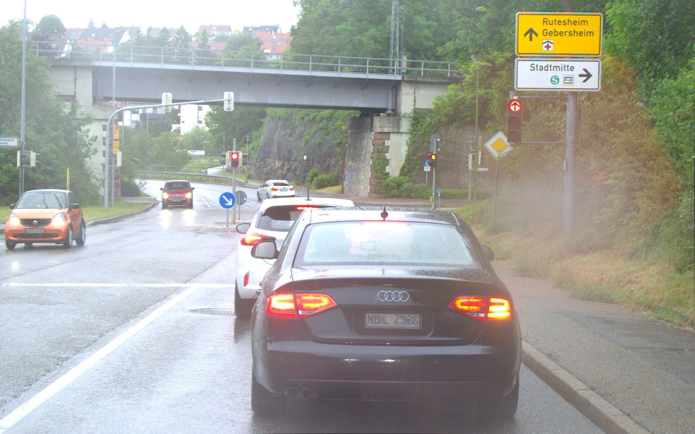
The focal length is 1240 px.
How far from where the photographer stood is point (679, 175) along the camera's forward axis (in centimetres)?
1930

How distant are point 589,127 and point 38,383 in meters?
23.1

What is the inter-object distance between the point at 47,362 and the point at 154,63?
6924 cm

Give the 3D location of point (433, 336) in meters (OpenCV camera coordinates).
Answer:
(0.53, 0.74, 7.44)

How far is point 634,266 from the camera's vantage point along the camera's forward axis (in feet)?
63.7

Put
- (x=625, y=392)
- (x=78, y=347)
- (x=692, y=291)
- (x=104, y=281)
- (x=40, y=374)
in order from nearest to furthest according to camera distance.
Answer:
(x=625, y=392)
(x=40, y=374)
(x=78, y=347)
(x=692, y=291)
(x=104, y=281)

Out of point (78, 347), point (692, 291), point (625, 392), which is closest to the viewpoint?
point (625, 392)

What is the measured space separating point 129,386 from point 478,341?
3.24 meters

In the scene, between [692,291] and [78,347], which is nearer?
[78,347]

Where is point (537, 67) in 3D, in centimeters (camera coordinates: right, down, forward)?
(358, -268, 2307)

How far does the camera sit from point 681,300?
49.8 ft

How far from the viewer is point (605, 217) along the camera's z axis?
22740 mm

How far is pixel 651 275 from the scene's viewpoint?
59.6 feet

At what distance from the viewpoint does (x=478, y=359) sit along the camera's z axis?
740cm

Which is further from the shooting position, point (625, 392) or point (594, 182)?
point (594, 182)

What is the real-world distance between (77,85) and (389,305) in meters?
72.9

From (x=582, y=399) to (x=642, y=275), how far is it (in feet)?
32.5

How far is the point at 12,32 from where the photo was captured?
71487 mm

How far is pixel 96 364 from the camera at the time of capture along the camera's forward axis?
10.6 metres

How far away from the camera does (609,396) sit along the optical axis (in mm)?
8792

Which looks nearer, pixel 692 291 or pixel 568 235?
pixel 692 291

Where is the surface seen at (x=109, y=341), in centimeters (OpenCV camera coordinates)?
(-236, 128, 1243)

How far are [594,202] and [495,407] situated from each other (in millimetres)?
18250
